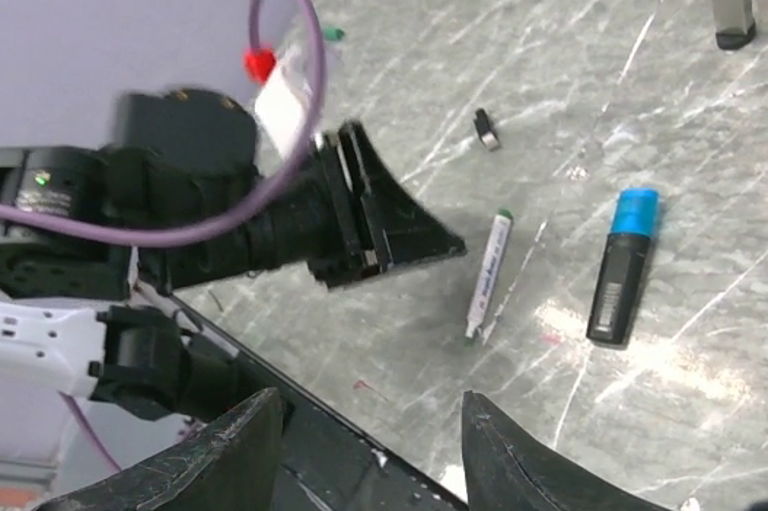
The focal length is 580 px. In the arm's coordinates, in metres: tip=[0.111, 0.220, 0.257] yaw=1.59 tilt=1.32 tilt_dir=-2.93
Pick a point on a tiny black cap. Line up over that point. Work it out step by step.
Tiny black cap: pixel (487, 128)
Going straight down, the gripper lands at: (639, 495)
Offset right in the picture ≈ -0.074 m
Offset up in the picture ≈ 0.304 m
Picture right, in the arm's axes = (cos(yaw), sin(yaw)) = (cos(1.59), sin(1.59)) = (-0.019, 1.000)
Picture up, in the arm's axes = (-sin(yaw), cos(yaw)) = (-1.000, -0.019)
Move = offset right * picture right + offset up * picture up = -0.074 * (-0.019, 1.000) + 0.304 * (-1.000, -0.019) = (-0.303, -0.080) m
Target = tip + move = (0.111, 0.220) + (-0.303, -0.080) = (-0.192, 0.140) m
Distance to move = sqrt((-0.303)^2 + (-0.080)^2) = 0.313 m
Lined up to begin with (within 0.02 m)? 0.313 >= 0.02, so no
